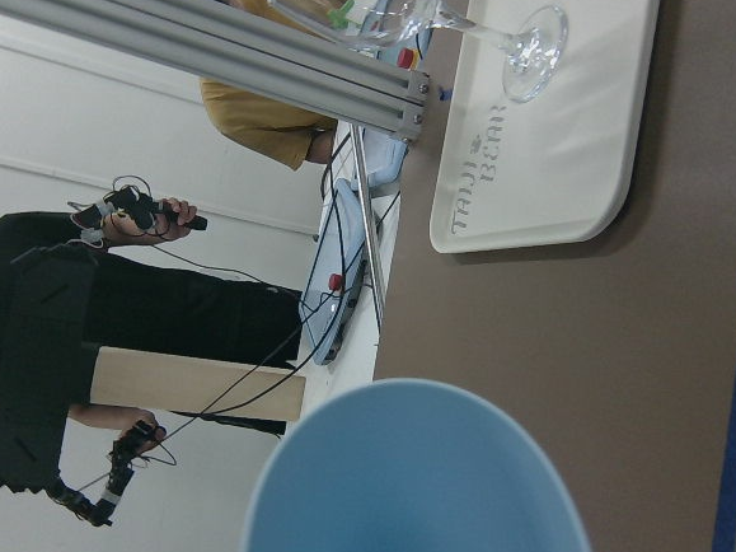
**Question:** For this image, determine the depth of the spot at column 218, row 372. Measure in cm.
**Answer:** 114.1cm

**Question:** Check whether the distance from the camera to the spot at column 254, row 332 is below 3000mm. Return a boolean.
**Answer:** True

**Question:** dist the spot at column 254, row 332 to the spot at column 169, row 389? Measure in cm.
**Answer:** 48.6cm

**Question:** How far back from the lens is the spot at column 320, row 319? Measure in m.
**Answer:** 1.067m

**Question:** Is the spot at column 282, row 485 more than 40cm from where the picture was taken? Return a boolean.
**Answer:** False

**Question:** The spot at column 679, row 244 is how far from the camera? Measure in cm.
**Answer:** 29.2cm

